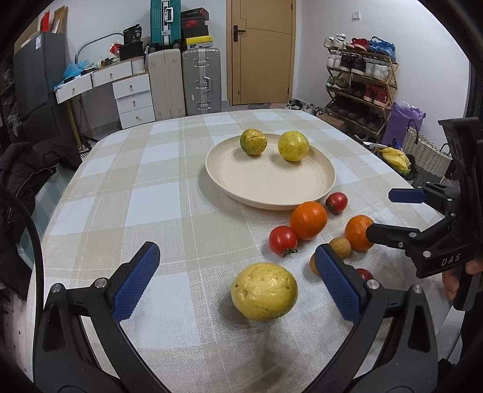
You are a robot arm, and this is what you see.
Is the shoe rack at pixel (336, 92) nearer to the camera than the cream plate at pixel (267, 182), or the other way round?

cream plate

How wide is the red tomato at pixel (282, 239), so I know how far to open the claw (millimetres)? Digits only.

35

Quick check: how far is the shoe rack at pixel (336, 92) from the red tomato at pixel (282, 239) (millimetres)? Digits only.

2387

